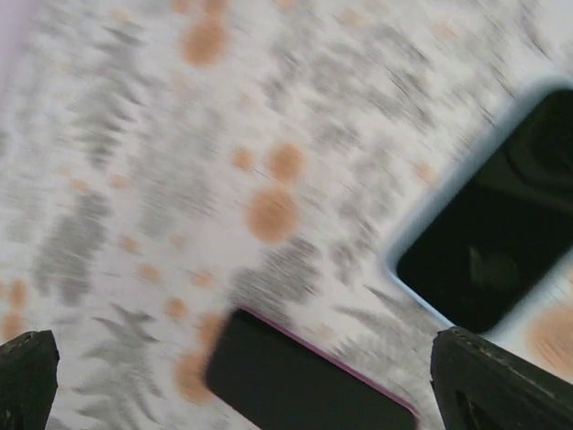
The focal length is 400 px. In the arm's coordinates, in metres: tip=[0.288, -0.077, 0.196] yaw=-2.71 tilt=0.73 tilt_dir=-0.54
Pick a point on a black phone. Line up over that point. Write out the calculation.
Black phone: at (543, 190)
Going straight down, the gripper lands at: (375, 294)
Gap right in the image ≈ 0.097 m
Gap up in the image ≈ 0.061 m
Image right, in the arm's axes = (cos(yaw), sin(yaw)) = (cos(-2.71), sin(-2.71)) = (-0.908, -0.418)
Image up, in the arm's axes = (-sin(yaw), cos(yaw)) = (0.418, -0.908)
Move = gap right · image right + gap up · image up = 0.097 · (-0.908, -0.418) + 0.061 · (0.418, -0.908) = (-0.063, -0.096) m
Goal = tip + move = (0.288, -0.077) + (-0.063, -0.096) = (0.225, -0.173) m
Distance to move = √((-0.063)² + (-0.096)²) = 0.115 m
Already lined up (within 0.02 m)? 0.115 ≥ 0.02, so no
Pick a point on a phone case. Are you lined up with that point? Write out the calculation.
Phone case: at (434, 202)
Going straight down, the gripper lands at: (375, 294)
Gap right in the image ≈ 0.041 m
Gap up in the image ≈ 0.059 m
Image right, in the arm's axes = (cos(yaw), sin(yaw)) = (cos(-2.71), sin(-2.71)) = (-0.908, -0.418)
Image up, in the arm's axes = (-sin(yaw), cos(yaw)) = (0.418, -0.908)
Move = gap right · image right + gap up · image up = 0.041 · (-0.908, -0.418) + 0.059 · (0.418, -0.908) = (-0.013, -0.071) m
Goal = tip + move = (0.288, -0.077) + (-0.013, -0.071) = (0.275, -0.148) m
Distance to move = √((-0.013)² + (-0.071)²) = 0.072 m
Lined up (within 0.02 m)? 0.072 ≥ 0.02, so no
